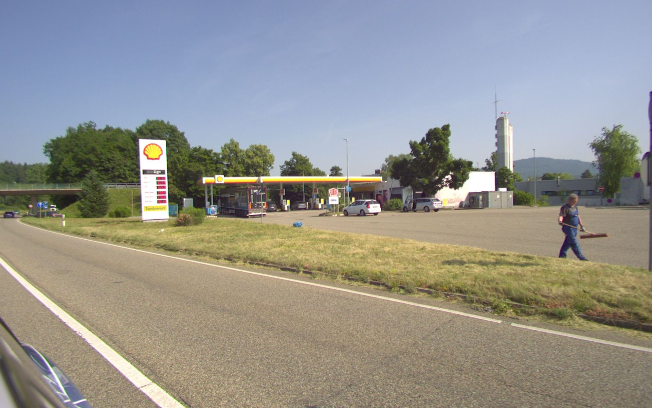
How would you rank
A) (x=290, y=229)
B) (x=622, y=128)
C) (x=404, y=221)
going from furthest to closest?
(x=622, y=128), (x=404, y=221), (x=290, y=229)

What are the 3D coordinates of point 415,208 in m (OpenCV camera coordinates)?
(9.98, 0.59, 35.72)

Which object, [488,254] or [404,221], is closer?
[488,254]

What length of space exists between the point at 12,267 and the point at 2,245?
6.97 meters

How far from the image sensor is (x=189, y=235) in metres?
13.9

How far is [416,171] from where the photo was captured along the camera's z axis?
38663 mm

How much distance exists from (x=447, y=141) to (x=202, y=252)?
112 ft

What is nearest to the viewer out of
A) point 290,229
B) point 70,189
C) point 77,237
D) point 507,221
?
point 290,229

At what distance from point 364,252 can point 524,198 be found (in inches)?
2345

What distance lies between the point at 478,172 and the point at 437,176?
8348mm

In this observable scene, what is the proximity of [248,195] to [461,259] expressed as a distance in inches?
1478

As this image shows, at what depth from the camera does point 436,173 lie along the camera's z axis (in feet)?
134

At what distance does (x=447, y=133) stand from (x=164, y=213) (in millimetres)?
30924

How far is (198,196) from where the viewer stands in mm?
70497

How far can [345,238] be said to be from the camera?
1162 cm

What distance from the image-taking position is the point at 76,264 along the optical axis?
8863mm

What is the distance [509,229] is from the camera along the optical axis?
15.1 metres

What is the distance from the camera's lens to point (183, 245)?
12.0m

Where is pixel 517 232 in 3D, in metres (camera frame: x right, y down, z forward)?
(8.23, 1.19, 14.21)

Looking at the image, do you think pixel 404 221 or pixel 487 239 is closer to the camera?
pixel 487 239

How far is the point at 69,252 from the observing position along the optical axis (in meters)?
11.5

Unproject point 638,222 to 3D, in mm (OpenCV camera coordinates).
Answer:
(15064, 921, 16081)

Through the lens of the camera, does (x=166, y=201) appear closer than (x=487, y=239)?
No
